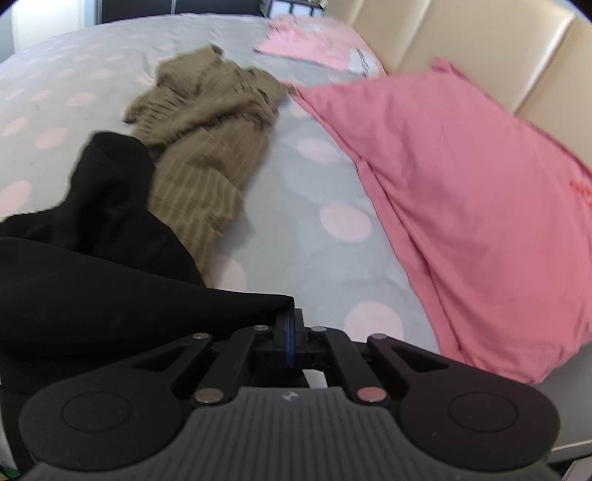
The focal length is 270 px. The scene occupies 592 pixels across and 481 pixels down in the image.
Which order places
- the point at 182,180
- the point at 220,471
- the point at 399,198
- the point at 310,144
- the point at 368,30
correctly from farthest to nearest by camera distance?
the point at 368,30
the point at 310,144
the point at 399,198
the point at 182,180
the point at 220,471

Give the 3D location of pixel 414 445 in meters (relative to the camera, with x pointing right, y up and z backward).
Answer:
(0.024, -0.038, -0.040)

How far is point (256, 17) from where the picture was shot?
109.8 cm

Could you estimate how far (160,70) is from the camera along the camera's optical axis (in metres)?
0.406

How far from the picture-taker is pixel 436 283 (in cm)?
32.7

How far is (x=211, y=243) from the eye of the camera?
0.266 metres

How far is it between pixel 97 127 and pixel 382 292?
527 millimetres

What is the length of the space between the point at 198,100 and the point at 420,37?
0.720m

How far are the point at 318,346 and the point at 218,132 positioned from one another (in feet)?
0.987

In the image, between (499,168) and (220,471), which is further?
(499,168)

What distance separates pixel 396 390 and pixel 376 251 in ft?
0.987

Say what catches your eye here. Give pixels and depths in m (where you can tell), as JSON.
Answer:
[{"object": "cream padded headboard", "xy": [500, 48]}, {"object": "black garment", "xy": [93, 266]}, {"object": "pink pillow", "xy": [470, 207], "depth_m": 0.314}, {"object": "crumpled tan ribbed garment", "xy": [207, 122], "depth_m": 0.319}]

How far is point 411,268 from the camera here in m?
0.346

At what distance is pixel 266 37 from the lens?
2.768ft

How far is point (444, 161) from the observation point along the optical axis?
0.348 metres

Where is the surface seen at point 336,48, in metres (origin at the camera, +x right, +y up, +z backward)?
(0.147, 0.662, -0.736)

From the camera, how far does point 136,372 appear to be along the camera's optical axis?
0.058m

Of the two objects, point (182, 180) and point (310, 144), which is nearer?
point (182, 180)
